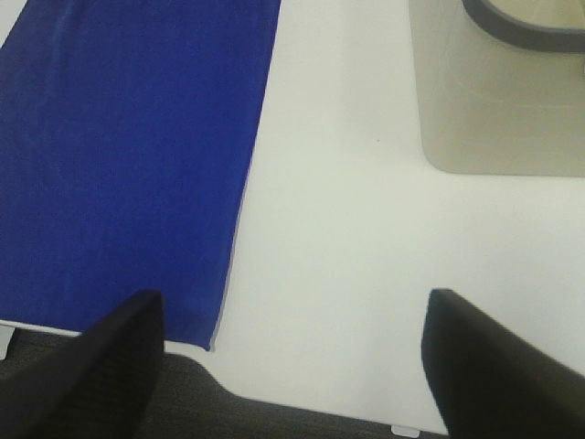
Question: What distance is the point at (564, 240) from the camera at? Answer in centimetres.
Answer: 45.2 cm

Question: Is the point at (19, 387) or is the towel @ (129, 155) the farther one from the camera?
Answer: the towel @ (129, 155)

Question: Where along the depth axis is the point at (100, 307), counting from the camera? Answer in centimetres.
Answer: 43.0 cm

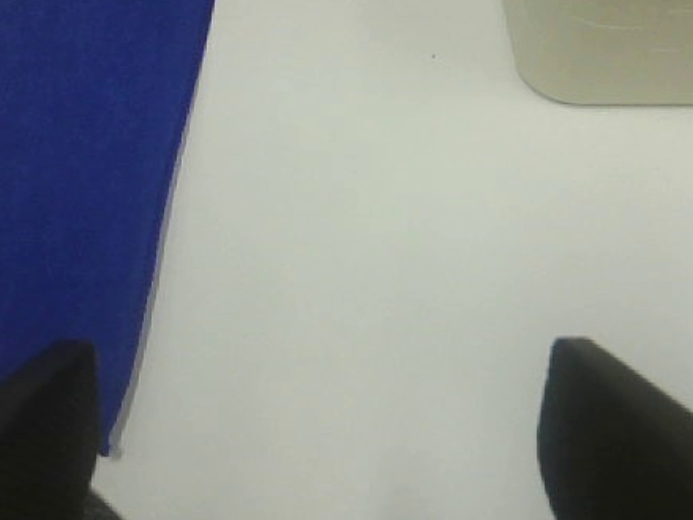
Question: What distance is the towel @ (5, 94) from the camera at? Answer in centimetres.
Answer: 42.4 cm

Question: Is the point at (92, 46) or is the point at (457, 504) the farther one from the camera?
Answer: the point at (92, 46)

Question: Where along the depth axis is the point at (325, 302), counting from the camera? Answer in centimetres.
Answer: 37.8 cm

